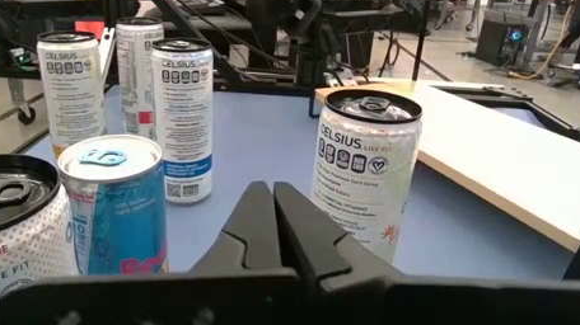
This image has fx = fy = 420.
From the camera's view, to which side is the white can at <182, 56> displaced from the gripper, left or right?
left

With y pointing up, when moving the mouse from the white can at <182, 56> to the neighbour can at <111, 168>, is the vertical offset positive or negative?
negative

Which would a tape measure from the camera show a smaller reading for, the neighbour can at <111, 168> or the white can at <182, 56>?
the neighbour can

